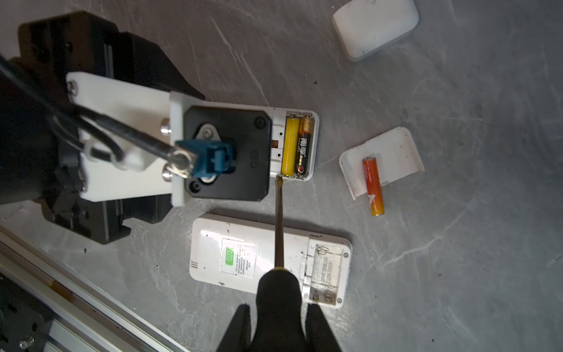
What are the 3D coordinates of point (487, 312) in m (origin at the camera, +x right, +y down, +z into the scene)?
(0.162, 0.101, 0.186)

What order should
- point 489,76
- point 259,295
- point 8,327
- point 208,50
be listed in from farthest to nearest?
1. point 8,327
2. point 208,50
3. point 489,76
4. point 259,295

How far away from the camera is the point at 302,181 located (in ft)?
0.669

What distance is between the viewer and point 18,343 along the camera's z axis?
0.263 meters

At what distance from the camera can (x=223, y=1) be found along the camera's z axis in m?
0.206

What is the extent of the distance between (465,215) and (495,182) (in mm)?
31

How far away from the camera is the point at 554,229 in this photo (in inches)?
6.91

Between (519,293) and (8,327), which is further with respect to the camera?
(8,327)

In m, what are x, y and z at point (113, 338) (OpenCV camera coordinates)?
(-0.189, 0.171, 0.259)

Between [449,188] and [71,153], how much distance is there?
0.778 feet

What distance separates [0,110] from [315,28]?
0.192m

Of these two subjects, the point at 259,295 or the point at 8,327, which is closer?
the point at 259,295

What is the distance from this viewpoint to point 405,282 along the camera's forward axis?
195 mm

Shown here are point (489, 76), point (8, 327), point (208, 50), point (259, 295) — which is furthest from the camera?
point (8, 327)

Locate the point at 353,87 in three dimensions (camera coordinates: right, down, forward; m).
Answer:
(0.058, -0.066, 0.192)

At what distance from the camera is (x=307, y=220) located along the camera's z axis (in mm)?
206

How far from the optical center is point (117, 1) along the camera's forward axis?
0.223 meters

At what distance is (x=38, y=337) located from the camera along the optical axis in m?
0.259

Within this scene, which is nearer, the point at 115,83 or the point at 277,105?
the point at 115,83

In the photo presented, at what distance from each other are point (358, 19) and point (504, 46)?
0.348ft

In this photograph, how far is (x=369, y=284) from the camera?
0.657 ft

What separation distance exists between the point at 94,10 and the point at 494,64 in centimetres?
34.6

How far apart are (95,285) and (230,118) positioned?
0.921ft
